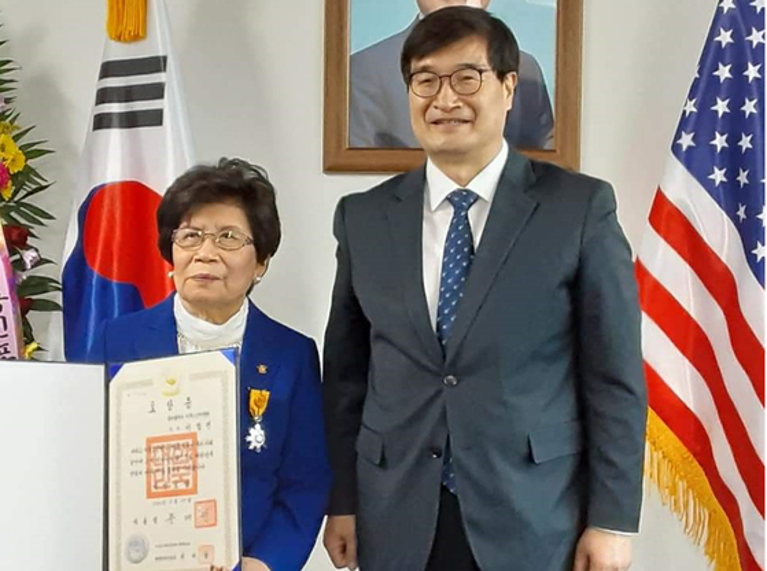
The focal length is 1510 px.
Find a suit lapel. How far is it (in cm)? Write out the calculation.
Position in the image: (494, 243)
Endpoints: (447, 361), (527, 161)
Size in pixels = sqrt((527 - 447)^2 + (361 - 161)^2) = 215 px
Physical size: about 34.2 cm
Distance from the camera = focal length * physical size / size in pixels = 1510 * 34.2 / 215 = 240.2 cm
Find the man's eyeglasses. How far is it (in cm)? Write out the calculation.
Position in the image: (456, 81)
Endpoints: (408, 84), (490, 70)
Size in pixels = sqrt((490 - 408)^2 + (84 - 70)^2) = 83 px
Physical size: about 13.4 cm
Distance from the camera = focal length * physical size / size in pixels = 1510 * 13.4 / 83 = 243.8 cm
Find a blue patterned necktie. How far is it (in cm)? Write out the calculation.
Position in the image: (453, 284)
Endpoints: (442, 482), (458, 188)
Size in pixels = sqrt((458 - 442)^2 + (482 - 188)^2) = 294 px
Physical size: about 46.9 cm
Distance from the camera = focal length * physical size / size in pixels = 1510 * 46.9 / 294 = 240.9 cm
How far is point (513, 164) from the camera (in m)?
2.466
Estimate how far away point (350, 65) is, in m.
3.275
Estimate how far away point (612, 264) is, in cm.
235.3
